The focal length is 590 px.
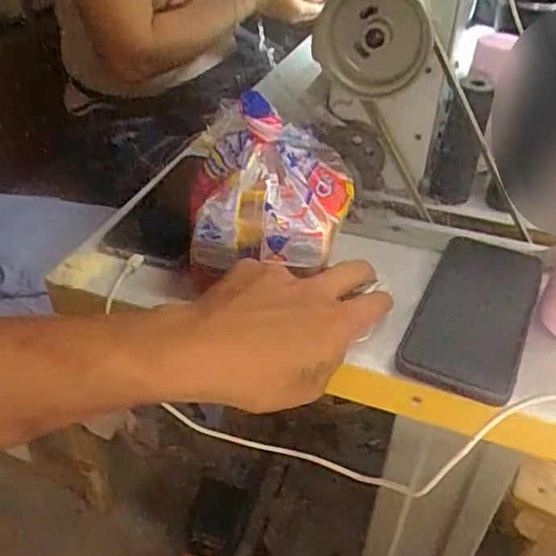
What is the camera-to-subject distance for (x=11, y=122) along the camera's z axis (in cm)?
97.5

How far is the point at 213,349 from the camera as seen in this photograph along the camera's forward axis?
0.322 meters

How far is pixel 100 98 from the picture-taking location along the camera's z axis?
87.2cm

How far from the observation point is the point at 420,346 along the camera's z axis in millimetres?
415

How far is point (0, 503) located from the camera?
41.72 inches

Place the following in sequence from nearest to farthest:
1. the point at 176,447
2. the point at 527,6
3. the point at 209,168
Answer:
the point at 209,168 < the point at 527,6 < the point at 176,447

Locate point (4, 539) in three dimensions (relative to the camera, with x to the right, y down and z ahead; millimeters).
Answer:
(-478, 457, 1035)

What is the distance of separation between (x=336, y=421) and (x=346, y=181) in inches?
28.86

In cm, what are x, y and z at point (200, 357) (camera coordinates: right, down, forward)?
(-4.2, 4.3, 32.0)

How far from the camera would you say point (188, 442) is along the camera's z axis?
3.812ft

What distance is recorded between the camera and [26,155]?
1.027 m

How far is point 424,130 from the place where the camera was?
550 millimetres

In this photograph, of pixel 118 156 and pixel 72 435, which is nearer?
pixel 118 156

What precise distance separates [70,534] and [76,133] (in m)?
0.688

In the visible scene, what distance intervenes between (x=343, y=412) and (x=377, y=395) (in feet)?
2.340

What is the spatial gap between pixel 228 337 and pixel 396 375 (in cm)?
14.1

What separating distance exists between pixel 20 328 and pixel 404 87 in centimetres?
35.4

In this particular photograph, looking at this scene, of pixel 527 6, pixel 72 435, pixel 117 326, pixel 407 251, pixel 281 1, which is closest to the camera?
pixel 117 326

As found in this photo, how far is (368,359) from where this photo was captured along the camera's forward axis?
1.377 ft

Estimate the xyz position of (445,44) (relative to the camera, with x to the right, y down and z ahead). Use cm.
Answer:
(14.2, -19.8, 50.3)

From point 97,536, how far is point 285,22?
0.914m

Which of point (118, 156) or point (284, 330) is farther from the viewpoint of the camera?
point (118, 156)

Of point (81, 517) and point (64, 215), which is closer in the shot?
point (64, 215)
